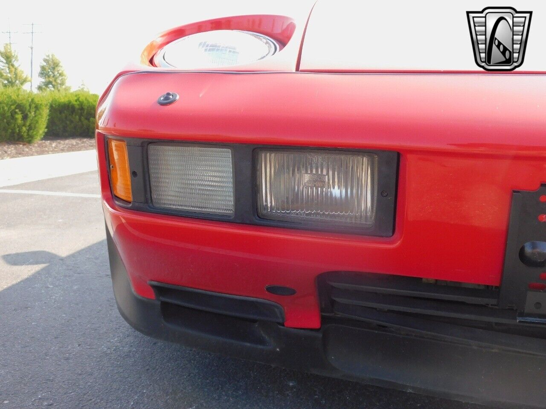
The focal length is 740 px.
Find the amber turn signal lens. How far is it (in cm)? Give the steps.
Location: (119, 169)
Endpoints: (114, 139), (124, 200)
Span in the image = sqrt((124 - 114)**2 + (200 - 139)**2) = 62 px
Actual span ~ 8.3 cm
Distance from the camera = focal length * actual span / span in the image = 740 * 8.3 / 62 = 99.1 cm
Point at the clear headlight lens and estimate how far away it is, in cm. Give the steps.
Location: (216, 50)
Endpoints: (154, 57), (277, 44)
Span in the image = sqrt((277 - 154)**2 + (57 - 44)**2) = 124 px
Actual span ~ 17.6 cm
Distance from the camera = focal length * actual span / span in the image = 740 * 17.6 / 124 = 105.0 cm
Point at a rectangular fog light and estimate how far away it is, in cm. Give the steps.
Location: (318, 186)
Endpoints: (257, 182), (376, 191)
Span in the image = sqrt((376 - 257)**2 + (191 - 182)**2) = 119 px
Actual span ~ 14.5 cm
Distance from the camera = focal length * actual span / span in the image = 740 * 14.5 / 119 = 90.2 cm
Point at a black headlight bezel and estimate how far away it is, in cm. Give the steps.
Location: (251, 188)
Endpoints: (105, 147), (395, 200)
Span in the image = sqrt((395 - 105)**2 + (200 - 147)**2) = 295 px
Actual span ~ 36.6 cm
Distance from the camera = focal length * actual span / span in the image = 740 * 36.6 / 295 = 91.8 cm
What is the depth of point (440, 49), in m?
0.94
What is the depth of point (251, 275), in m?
0.95
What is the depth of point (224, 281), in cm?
97.5
